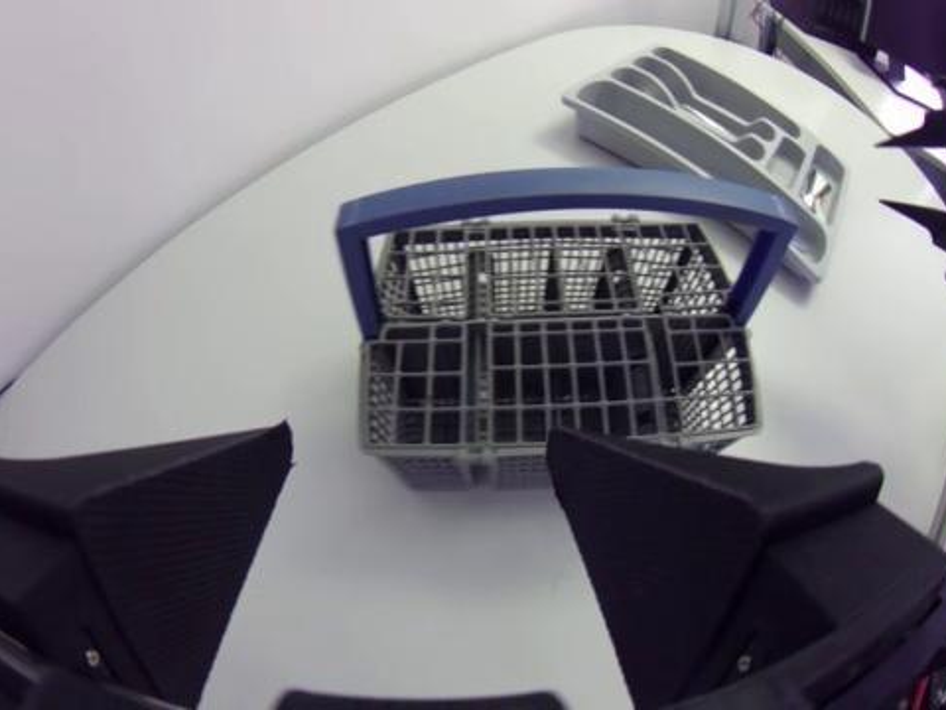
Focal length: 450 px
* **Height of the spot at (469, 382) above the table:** 4.6in
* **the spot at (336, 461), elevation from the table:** 0.0in
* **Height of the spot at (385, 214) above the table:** 8.2in
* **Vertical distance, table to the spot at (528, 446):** 4.7in
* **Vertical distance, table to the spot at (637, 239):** 4.7in
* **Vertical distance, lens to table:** 12.9in
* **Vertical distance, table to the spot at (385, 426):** 4.4in
